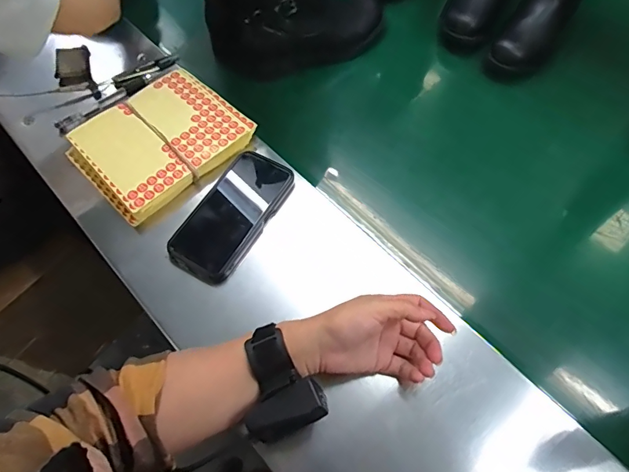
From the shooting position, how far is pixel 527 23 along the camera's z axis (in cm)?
63.7

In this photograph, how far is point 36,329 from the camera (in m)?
0.85

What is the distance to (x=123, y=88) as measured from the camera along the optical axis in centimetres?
62.1

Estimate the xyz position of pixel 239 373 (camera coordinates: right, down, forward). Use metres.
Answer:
(-0.066, 0.121, 0.386)

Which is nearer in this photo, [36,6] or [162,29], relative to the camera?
[36,6]

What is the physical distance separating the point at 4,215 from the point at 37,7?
1.242 ft

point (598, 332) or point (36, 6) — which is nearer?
point (36, 6)

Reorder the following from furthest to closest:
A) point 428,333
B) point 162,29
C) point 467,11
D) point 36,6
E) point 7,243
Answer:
point 162,29, point 7,243, point 467,11, point 36,6, point 428,333

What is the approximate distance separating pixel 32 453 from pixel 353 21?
642 mm

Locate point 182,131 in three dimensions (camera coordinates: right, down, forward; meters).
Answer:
(-0.167, -0.132, 0.555)

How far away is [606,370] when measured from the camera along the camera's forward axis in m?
0.54

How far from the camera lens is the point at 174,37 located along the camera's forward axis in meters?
0.95

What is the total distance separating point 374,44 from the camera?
2.277 feet

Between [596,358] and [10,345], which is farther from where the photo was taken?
[10,345]

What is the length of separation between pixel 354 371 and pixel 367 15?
0.53 metres

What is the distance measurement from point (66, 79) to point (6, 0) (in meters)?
0.17

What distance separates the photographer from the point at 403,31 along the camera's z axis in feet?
2.39

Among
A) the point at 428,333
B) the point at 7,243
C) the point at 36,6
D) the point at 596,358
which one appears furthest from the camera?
the point at 7,243

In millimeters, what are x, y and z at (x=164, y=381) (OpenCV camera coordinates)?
(-133, 129, 385)

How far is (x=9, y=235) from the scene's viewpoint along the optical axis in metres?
0.75

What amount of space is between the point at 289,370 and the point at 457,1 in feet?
2.06

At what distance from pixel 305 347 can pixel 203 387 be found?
96mm

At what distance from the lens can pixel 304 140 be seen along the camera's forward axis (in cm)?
78.3
